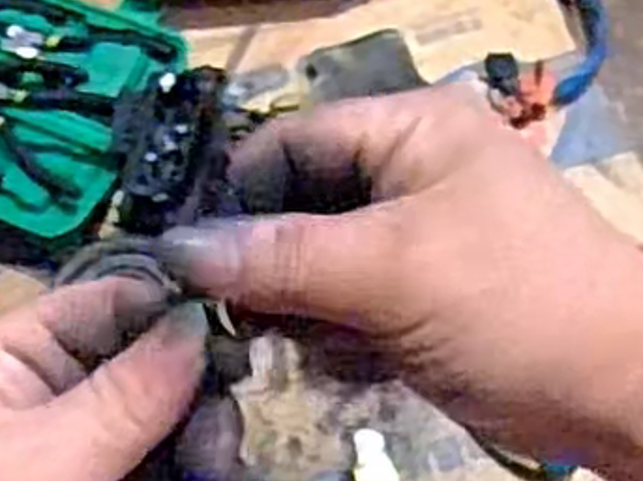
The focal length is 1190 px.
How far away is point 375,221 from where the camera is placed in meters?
0.280

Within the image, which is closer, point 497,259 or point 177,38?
point 497,259

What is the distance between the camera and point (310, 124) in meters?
0.293

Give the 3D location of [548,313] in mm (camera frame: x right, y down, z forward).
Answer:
(50, 16, 267)

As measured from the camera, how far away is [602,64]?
0.956m

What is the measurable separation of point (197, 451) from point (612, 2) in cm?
80.7

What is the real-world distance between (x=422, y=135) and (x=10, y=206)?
2.091 ft

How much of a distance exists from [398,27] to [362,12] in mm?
42

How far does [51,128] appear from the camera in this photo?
89.6cm

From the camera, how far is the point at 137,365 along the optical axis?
11.31 inches

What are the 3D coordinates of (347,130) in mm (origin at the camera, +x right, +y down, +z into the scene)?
(6, -27, 289)

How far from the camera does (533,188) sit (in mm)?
281

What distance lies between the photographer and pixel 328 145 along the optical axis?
0.951 ft

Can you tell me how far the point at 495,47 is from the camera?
0.942 m

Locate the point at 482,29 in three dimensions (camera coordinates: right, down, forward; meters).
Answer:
(0.129, -0.170, 0.952)

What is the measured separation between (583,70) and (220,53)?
0.943ft

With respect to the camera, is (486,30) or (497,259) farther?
(486,30)

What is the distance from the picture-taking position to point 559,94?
92.5cm

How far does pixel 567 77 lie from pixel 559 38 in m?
0.041

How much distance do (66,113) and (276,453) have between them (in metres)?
0.307

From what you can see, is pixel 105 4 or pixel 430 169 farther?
pixel 105 4
